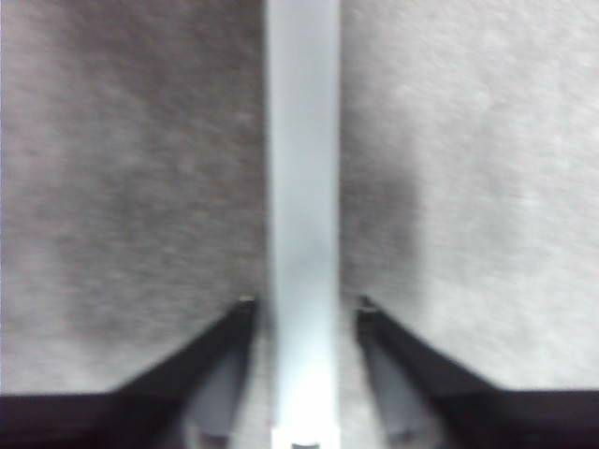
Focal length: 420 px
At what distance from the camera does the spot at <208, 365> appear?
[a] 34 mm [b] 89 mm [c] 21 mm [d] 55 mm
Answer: [b] 89 mm
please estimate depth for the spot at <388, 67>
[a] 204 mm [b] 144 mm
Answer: [b] 144 mm
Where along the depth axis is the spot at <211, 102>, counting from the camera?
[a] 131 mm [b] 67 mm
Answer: [a] 131 mm
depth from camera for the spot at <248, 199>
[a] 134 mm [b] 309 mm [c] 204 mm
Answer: [a] 134 mm
